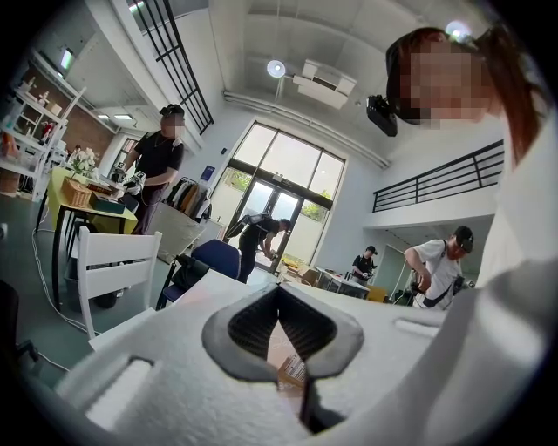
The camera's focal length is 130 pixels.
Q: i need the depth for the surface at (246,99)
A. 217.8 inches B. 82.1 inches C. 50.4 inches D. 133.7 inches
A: D
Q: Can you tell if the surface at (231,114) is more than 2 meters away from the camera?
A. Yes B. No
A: A
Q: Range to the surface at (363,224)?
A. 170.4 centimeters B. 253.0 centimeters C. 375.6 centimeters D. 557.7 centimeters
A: C
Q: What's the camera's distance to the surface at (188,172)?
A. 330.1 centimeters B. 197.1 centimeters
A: A
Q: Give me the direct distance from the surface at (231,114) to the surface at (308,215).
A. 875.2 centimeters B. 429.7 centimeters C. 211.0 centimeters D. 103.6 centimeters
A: B
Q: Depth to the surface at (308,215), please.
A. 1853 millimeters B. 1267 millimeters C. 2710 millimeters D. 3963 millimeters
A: D
